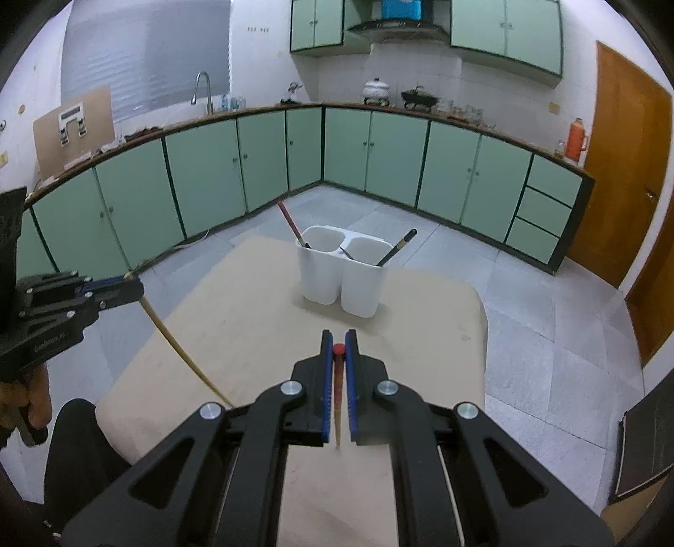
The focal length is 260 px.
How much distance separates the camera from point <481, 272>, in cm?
Somewhere near 140.2 cm.
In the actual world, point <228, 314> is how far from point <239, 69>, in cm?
The distance is about 224.4 cm.
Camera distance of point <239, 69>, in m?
Estimated at 1.566 m.
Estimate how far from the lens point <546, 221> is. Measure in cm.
Around 126.8 cm.
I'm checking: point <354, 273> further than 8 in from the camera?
Yes.
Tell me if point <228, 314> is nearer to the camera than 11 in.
No.
